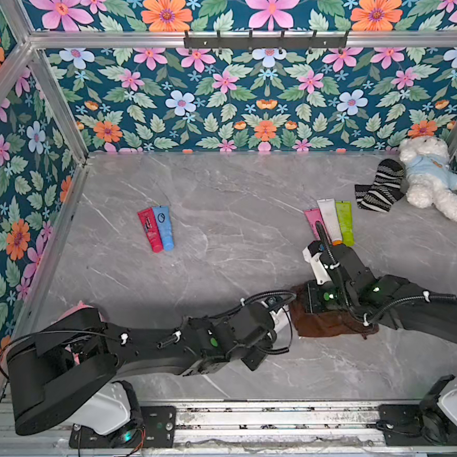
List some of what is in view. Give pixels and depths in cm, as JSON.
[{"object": "striped black white sock", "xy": [390, 185], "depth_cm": 111.8}, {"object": "white teddy bear", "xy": [432, 182], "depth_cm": 104.6}]
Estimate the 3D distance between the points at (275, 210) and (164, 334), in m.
0.589
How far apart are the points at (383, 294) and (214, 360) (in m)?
0.296
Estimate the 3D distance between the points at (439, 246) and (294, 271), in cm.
39.6
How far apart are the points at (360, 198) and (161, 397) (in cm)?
71.8
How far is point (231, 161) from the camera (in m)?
1.208
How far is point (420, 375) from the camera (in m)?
0.814
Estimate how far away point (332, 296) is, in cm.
74.5
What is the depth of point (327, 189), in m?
1.137
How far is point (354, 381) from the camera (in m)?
0.810
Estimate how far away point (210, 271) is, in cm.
97.0
